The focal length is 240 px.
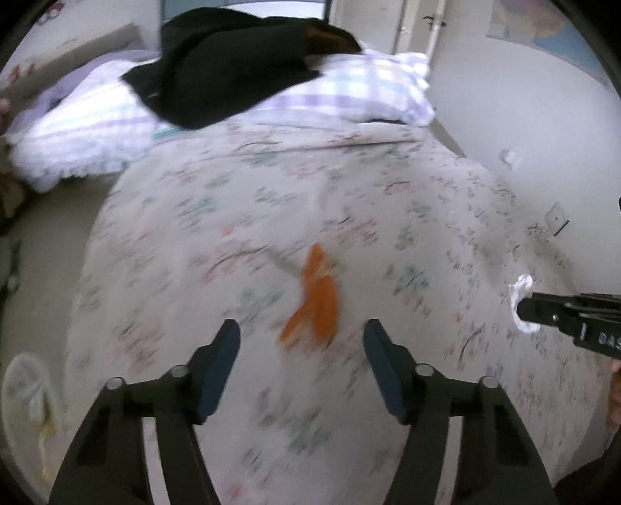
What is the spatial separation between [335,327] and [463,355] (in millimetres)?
113

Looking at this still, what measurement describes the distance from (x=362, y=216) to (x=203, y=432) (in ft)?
0.70

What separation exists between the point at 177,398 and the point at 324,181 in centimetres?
22.1

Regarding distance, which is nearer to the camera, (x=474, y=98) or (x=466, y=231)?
(x=466, y=231)

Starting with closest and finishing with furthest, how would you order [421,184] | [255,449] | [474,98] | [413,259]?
[255,449] → [413,259] → [421,184] → [474,98]

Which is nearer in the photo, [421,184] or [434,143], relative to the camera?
[421,184]

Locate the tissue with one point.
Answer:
[520,291]

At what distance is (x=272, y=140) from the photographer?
0.808 ft

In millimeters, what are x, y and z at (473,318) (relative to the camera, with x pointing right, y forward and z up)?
(147, 172, -57)

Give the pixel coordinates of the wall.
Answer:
(525,115)

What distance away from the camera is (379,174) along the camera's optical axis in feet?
0.85

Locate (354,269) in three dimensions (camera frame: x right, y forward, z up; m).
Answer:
(0.035, 0.186, -0.013)

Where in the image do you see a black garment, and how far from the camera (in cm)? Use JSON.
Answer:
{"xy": [217, 70], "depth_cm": 22.3}

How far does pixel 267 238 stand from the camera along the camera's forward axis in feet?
0.64

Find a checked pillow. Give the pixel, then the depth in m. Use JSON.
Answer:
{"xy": [350, 96], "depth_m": 0.236}

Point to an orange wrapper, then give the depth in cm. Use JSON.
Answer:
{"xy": [316, 299], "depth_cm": 16.6}

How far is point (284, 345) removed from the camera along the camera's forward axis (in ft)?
0.47

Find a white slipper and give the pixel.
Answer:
(31,393)

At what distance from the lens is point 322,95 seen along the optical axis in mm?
236

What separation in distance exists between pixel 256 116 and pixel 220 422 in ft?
0.98

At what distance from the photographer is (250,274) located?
0.17m

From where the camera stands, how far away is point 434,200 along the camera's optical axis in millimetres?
253

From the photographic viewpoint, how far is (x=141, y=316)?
14.1 cm
